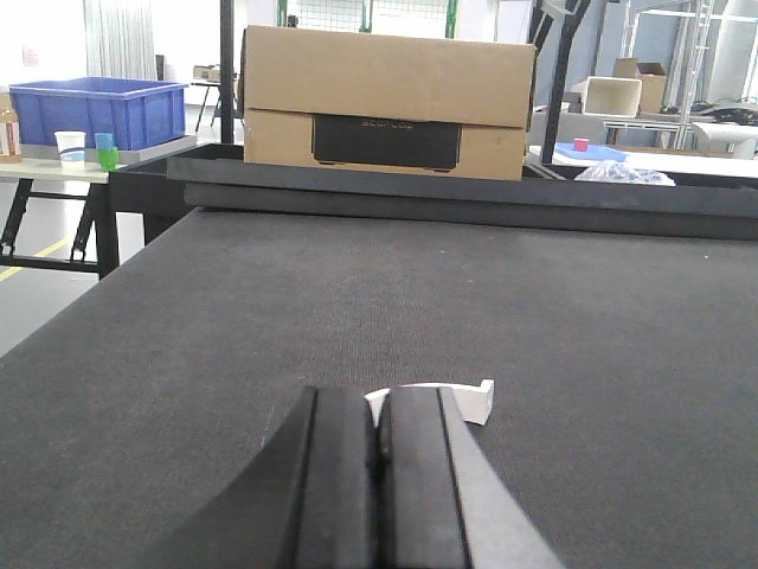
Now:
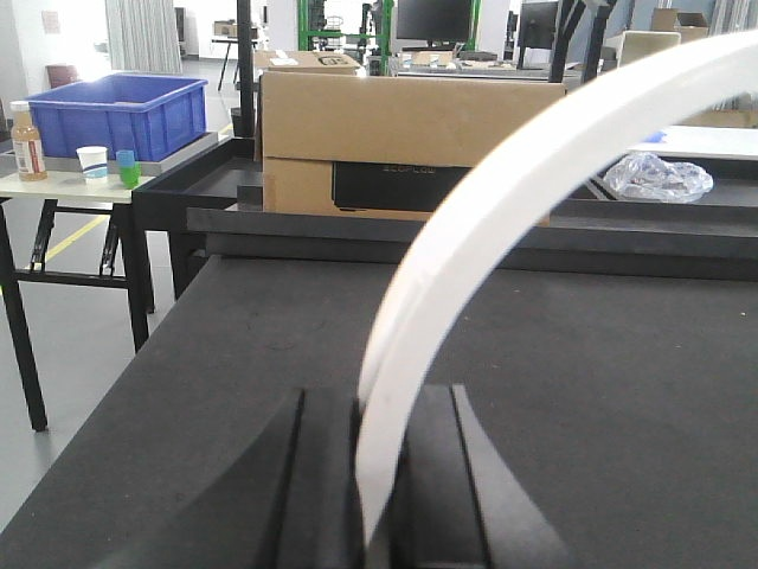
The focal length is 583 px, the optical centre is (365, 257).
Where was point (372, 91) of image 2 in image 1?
[352, 45]
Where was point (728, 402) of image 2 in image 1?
[696, 308]
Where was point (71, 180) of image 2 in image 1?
[47, 164]
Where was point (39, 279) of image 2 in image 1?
[7, 262]
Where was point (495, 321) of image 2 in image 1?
[471, 255]
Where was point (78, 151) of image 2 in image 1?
[56, 134]
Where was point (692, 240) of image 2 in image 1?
[656, 195]
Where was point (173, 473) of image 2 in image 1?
[150, 338]
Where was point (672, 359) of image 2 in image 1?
[640, 281]
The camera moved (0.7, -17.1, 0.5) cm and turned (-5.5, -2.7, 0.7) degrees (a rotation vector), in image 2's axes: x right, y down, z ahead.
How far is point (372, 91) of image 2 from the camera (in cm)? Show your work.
Match in image 1: (352, 45)
Lens distortion: small
Corrected for the turn = (352, 45) rotated by (5.5, 2.7, -0.7) degrees = (376, -21)
Shift in y = -21 - 91 = -112 px
Pixels from centre = -21 - 257 = -278 px
Depth = (focal length * move down - pixels from centre * move ahead) / shift = (583 * (-17.1) - (-278) * 0.5) / (-112) = (-9969.3 - (-139)) / (-112) = -9830.3 / (-112) = 87.8 cm
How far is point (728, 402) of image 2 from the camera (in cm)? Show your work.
Match in image 1: (696, 308)
Lens distortion: small
Corrected for the turn = (696, 308) rotated by (5.5, 2.7, -0.7) degrees = (732, 248)
Shift in y = 248 - 402 = -154 px
Pixels from centre = 248 - 257 = -9 px
Depth = (focal length * move down - pixels from centre * move ahead) / shift = (583 * (-17.1) - (-9) * 0.5) / (-154) = (-9969.3 - (-4.5)) / (-154) = -9964.8 / (-154) = 64.7 cm
